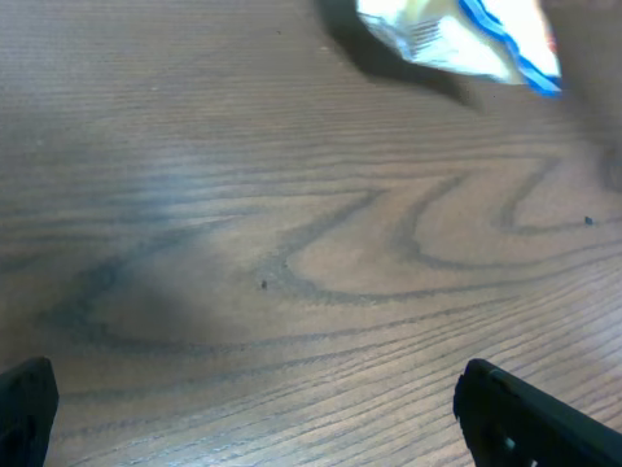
Aligning the claw with the snack bag at 482,38 in the gripper's frame takes 6 inches right and 3 inches up.
